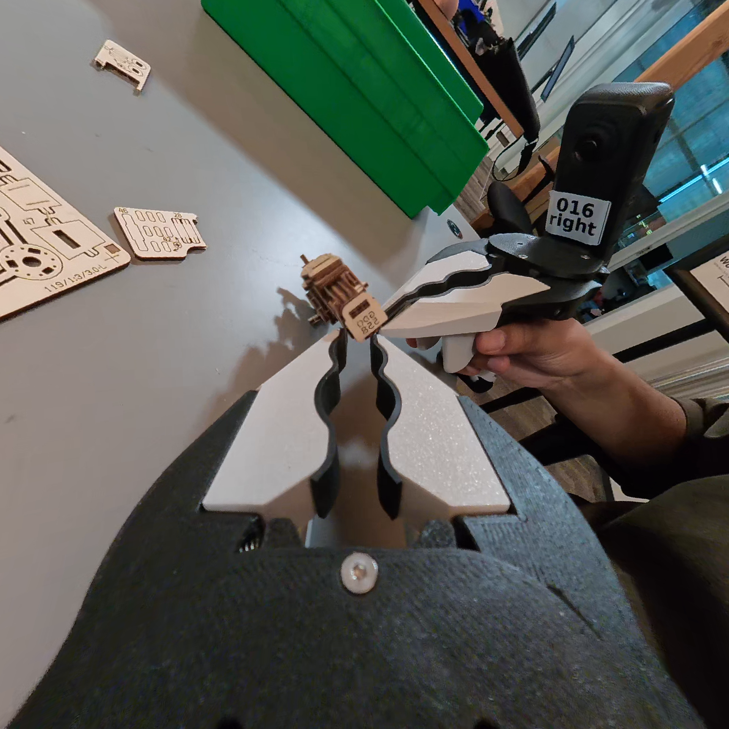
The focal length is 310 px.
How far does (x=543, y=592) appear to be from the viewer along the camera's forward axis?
4.8cm

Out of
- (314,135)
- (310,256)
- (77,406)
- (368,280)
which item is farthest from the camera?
(314,135)

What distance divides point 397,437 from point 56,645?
0.109 metres

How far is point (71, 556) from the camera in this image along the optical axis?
92mm

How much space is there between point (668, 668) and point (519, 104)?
1.661 meters

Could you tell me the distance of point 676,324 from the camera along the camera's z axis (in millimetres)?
2234

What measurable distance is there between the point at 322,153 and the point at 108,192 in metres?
0.208

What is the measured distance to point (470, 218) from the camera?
3.078 metres

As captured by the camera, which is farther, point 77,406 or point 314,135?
point 314,135

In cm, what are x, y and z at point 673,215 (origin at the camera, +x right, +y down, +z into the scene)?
(430.1, -208.1, 425.9)

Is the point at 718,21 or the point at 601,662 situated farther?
the point at 718,21

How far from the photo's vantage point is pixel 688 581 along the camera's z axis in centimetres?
17.6

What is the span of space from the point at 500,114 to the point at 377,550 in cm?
165.4

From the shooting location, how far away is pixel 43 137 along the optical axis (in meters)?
0.139

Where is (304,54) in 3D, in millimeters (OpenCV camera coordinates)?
(-54, -276, 272)

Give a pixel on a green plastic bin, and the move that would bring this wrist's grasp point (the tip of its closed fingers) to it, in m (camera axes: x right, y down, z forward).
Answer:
[355, 90], offset (-0.009, -0.237, 0.129)

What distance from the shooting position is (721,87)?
3790 mm

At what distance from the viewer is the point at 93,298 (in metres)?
0.124
